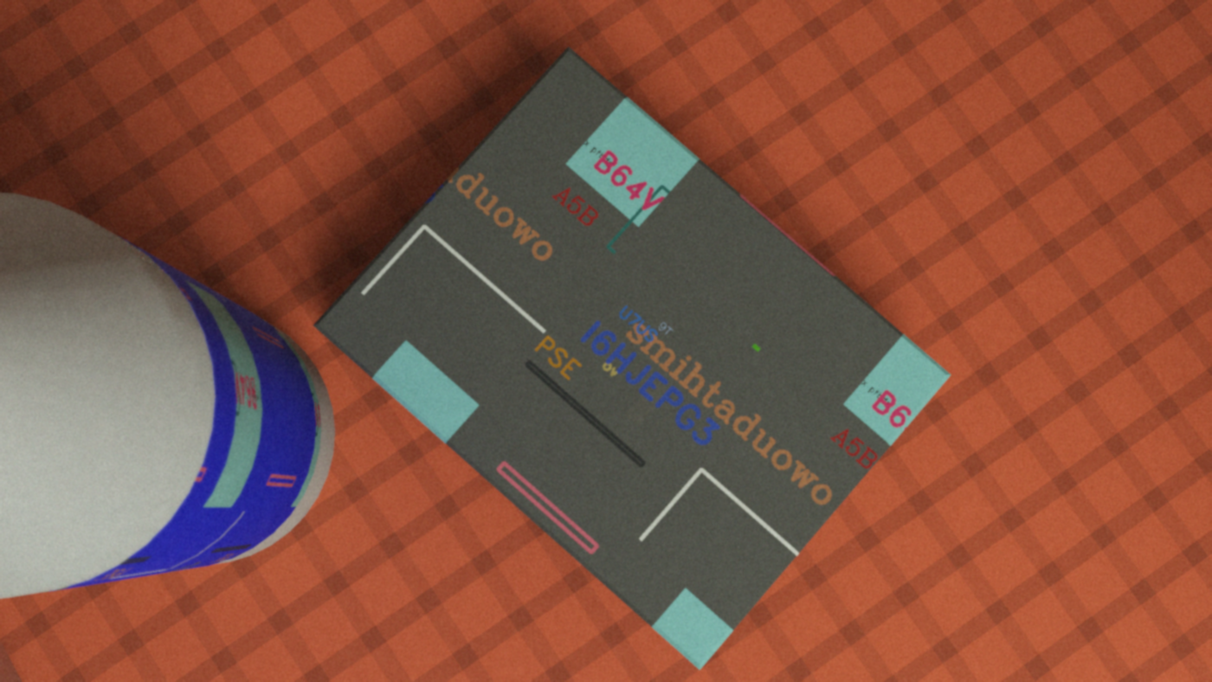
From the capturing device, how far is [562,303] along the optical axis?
25.3 cm

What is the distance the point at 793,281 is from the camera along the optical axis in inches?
9.99

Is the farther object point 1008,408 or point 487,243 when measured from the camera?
point 1008,408

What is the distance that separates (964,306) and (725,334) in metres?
0.059

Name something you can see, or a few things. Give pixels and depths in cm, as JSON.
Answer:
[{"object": "box", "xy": [633, 355], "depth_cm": 25.2}]

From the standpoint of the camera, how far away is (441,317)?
25.2 centimetres

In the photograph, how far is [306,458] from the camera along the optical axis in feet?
0.824

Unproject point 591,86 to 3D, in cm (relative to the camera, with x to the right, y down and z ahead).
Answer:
(-0.3, -4.7, 25.8)

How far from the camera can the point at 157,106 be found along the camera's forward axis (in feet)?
0.933

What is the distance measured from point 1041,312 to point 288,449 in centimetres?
15.2

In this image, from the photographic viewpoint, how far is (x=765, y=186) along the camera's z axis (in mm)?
284

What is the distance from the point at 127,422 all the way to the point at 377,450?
0.115m

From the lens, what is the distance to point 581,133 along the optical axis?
0.257 metres

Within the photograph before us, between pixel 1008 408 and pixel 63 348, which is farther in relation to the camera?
pixel 1008 408

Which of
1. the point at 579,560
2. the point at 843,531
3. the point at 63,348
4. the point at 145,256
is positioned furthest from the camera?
the point at 843,531

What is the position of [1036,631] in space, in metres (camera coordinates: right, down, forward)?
(0.085, 0.058, 0.275)

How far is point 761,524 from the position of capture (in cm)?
24.9

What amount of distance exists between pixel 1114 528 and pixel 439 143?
0.515 feet
